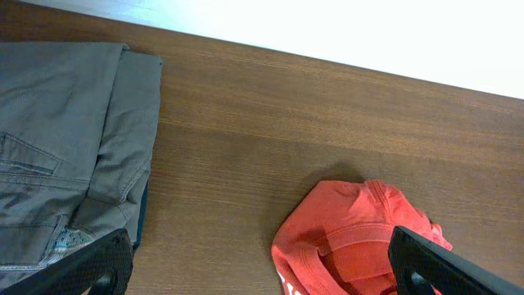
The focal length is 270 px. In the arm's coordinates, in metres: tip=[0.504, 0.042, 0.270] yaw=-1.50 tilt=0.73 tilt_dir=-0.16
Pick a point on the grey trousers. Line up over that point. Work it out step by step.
Grey trousers: at (80, 87)
Spot straight below the gripper: (220, 222)
Error right in the image ≈ -0.165 m
Error up in the image ≈ 0.146 m
Image right, in the arm's axes = (cos(yaw), sin(yaw)) = (cos(-1.50), sin(-1.50)) = (0.071, -0.997)
Image up, in the arm's axes = (-sin(yaw), cos(yaw)) = (0.997, 0.071)
Move = error right × image right + error up × image up = -0.165 × (0.071, -0.997) + 0.146 × (0.997, 0.071) = (0.134, 0.175) m
Goal = tip + move = (0.504, 0.042) + (0.134, 0.175) = (0.638, 0.217) m
Length of the move = √(0.134² + 0.175²) = 0.220 m
Lined up before moving (within 0.02 m)? 0.220 ≥ 0.02, so no
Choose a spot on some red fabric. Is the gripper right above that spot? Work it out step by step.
Red fabric: at (333, 234)
Spot straight below the gripper: (220, 222)
Error right in the image ≈ 0.141 m
Error up in the image ≈ -0.013 m
Image right, in the arm's axes = (cos(yaw), sin(yaw)) = (cos(-1.50), sin(-1.50)) = (0.071, -0.997)
Image up, in the arm's axes = (-sin(yaw), cos(yaw)) = (0.997, 0.071)
Move = error right × image right + error up × image up = 0.141 × (0.071, -0.997) + (-0.013) × (0.997, 0.071) = (-0.003, -0.141) m
Goal = tip + move = (0.504, 0.042) + (-0.003, -0.141) = (0.501, -0.099) m
Length of the move = √((-0.003)² + (-0.141)²) = 0.141 m
Lined up (within 0.02 m)? 0.141 ≥ 0.02, so no
